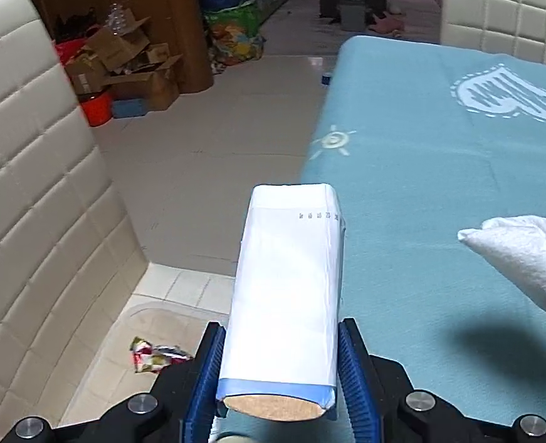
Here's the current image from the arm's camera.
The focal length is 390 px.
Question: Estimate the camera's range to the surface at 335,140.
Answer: 32 cm.

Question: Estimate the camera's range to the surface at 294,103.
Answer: 196 cm.

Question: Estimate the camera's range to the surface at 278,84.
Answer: 214 cm.

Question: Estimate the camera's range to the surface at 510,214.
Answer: 24 cm.

